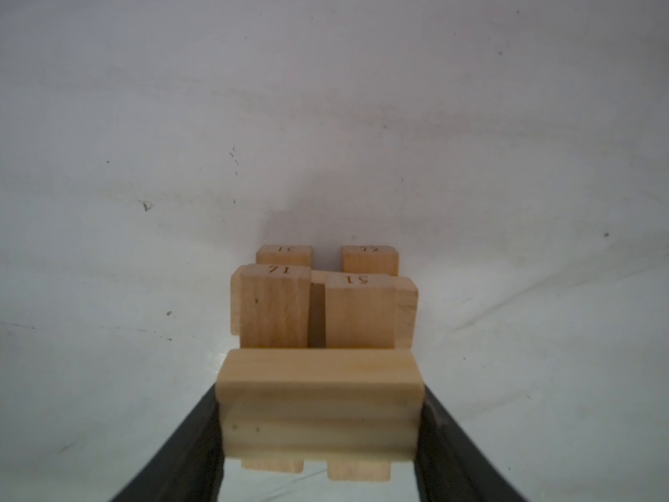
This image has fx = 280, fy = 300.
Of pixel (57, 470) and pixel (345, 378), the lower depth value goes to pixel (345, 378).
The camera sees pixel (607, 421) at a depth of 16 centimeters.
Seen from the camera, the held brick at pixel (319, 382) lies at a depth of 8 centimeters.
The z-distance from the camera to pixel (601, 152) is 13 centimeters.
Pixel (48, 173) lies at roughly 12 centimeters from the camera.
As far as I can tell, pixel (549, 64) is 12 centimeters from the camera.
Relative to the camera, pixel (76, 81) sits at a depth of 12 centimeters.
